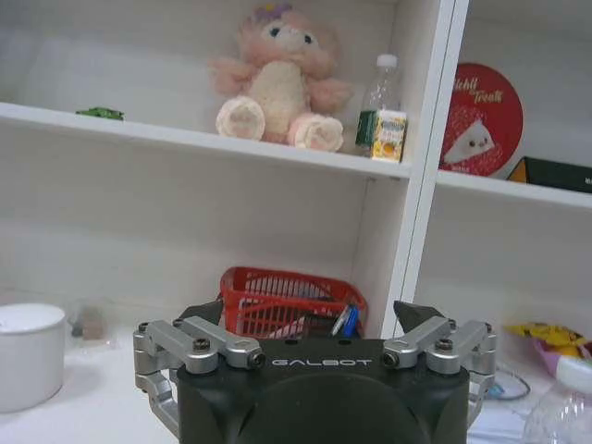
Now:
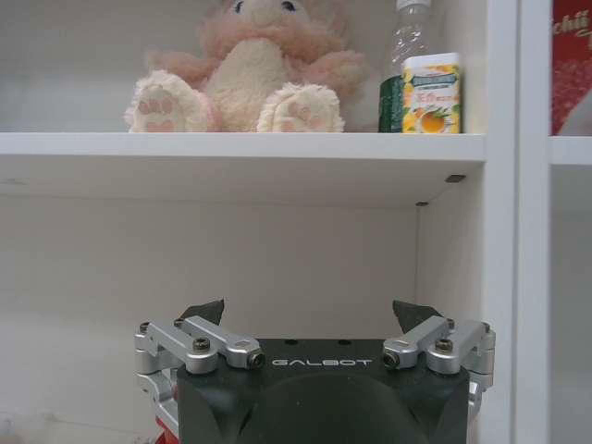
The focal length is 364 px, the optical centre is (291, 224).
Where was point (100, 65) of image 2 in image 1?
[143, 37]
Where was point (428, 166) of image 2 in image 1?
[384, 174]
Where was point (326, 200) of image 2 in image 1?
[316, 171]
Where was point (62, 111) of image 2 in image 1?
[109, 71]
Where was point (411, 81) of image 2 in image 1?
[381, 124]
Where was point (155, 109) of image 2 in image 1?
[240, 120]
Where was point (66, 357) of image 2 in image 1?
[117, 260]
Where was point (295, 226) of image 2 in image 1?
[289, 182]
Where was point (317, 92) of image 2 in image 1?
[333, 123]
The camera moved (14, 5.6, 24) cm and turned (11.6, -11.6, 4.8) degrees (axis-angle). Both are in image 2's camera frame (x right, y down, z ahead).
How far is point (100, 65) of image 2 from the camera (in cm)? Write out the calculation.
Match in image 1: (143, 37)
Lens distortion: small
Without the rotation = (143, 37) rotated by (-11.6, 11.6, -4.8) degrees = (221, 139)
Disparity in x = 221 − 100 = 121 px
Pixels from centre = 221 − 291 = -70 px
Depth = (focal length × move right − pixels from centre × move ahead) / disparity = (364 × 14 − (-70) × 24) / 121 = (5096 − (-1680)) / 121 = 6776 / 121 = 56.0 cm
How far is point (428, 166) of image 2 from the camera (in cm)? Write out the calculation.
Match in image 1: (384, 174)
Lens distortion: small
Without the rotation = (384, 174) rotated by (-11.6, 11.6, -4.8) degrees = (465, 236)
Disparity in y = 236 − 166 = 70 px
Pixels from centre = 236 − 224 = 12 px
Depth = (focal length × move down − pixels from centre × move ahead) / disparity = (364 × 5.6 − 12 × 24) / 70 = (2038.4 − 288) / 70 = 1750.4 / 70 = 25.0 cm
